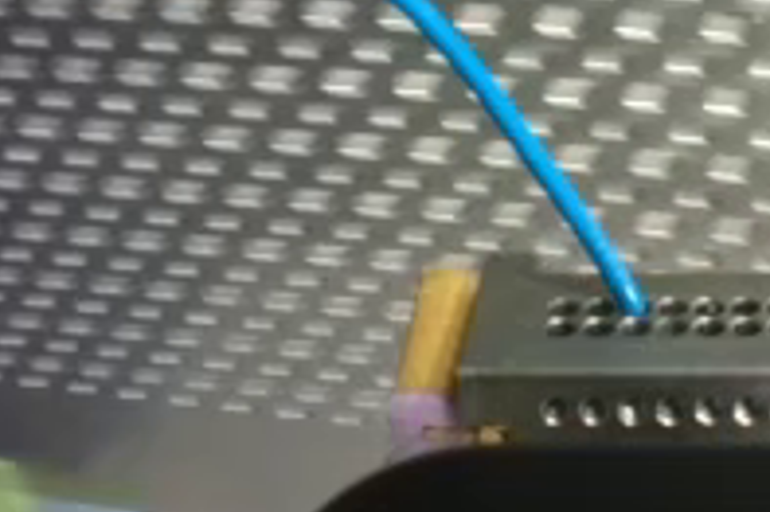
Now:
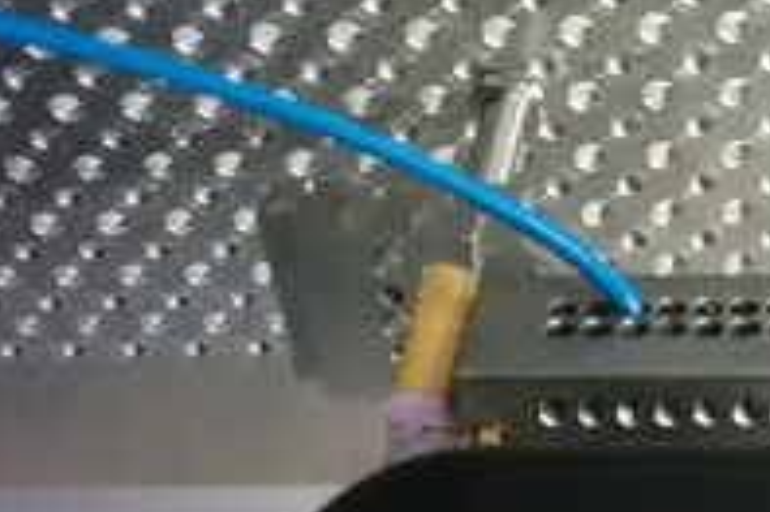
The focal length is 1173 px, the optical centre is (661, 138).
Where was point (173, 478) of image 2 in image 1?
out of view
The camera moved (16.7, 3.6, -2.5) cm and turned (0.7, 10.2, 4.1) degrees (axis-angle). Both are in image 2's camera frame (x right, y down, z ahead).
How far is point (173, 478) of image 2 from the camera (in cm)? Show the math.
Match in image 1: out of view, so can't triangulate
Depth by eye ≈ 40.4 cm
